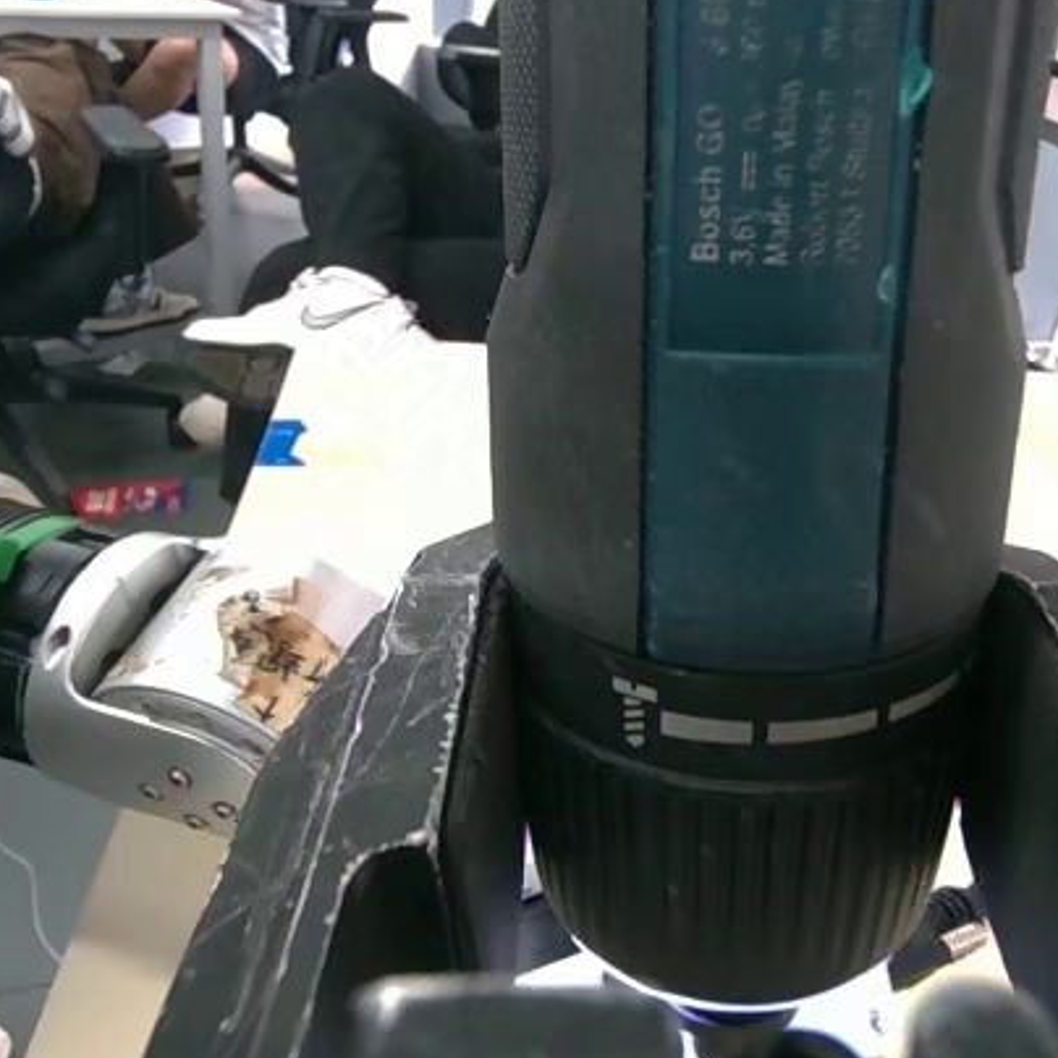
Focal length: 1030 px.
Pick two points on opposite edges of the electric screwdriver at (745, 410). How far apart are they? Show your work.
Actual size ≈ 3.5 cm
Endpoints: (492, 407), (1016, 415)
Size in pixels = √((1016 − 492)² + (415 − 407)²) = 524 px
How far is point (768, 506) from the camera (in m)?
0.06
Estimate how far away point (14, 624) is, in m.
0.22
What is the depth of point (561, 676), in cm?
7.4
